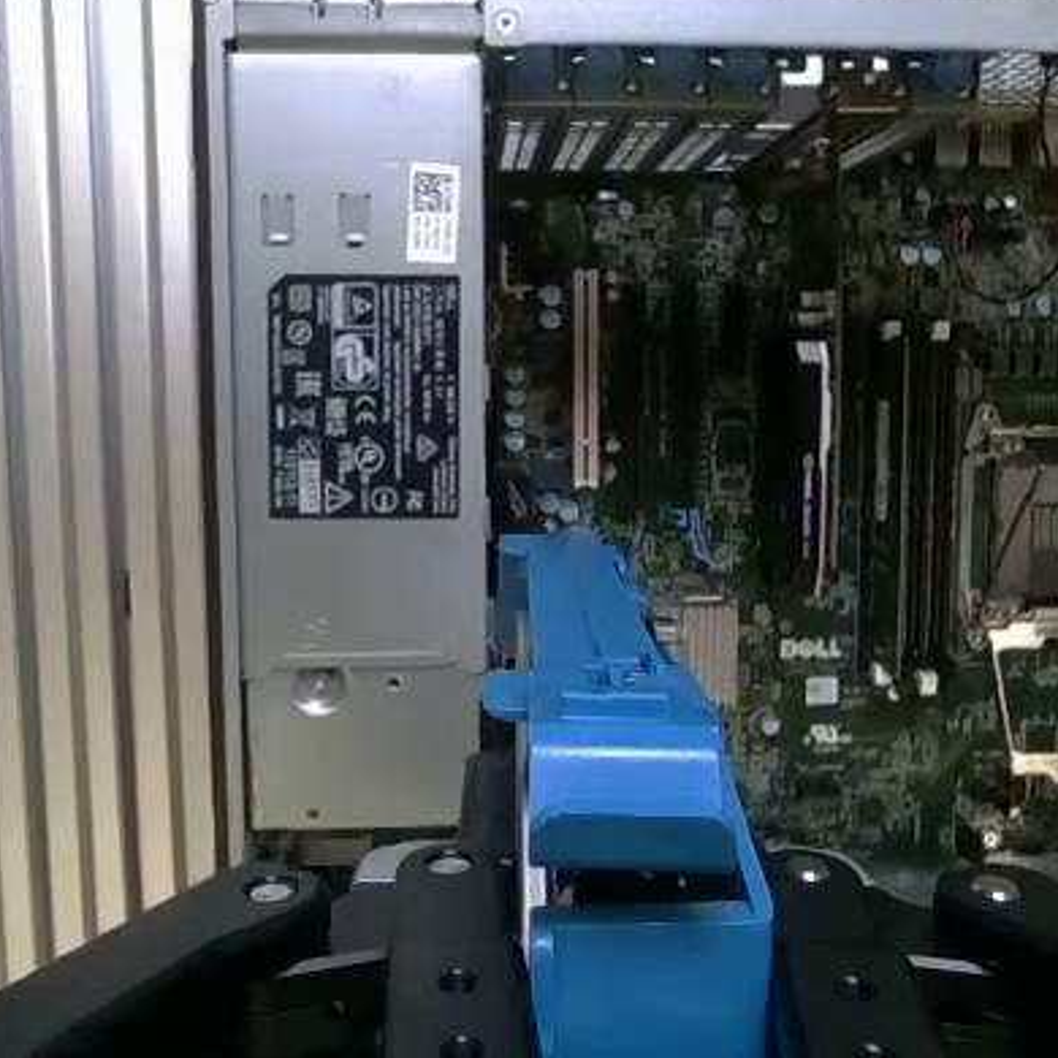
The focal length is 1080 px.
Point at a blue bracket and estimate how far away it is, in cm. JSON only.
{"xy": [647, 988], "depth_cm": 10.1}
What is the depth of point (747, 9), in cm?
27.9
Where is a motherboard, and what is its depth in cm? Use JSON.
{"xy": [899, 419], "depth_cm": 43.9}
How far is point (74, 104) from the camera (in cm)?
44.6
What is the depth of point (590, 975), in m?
0.101
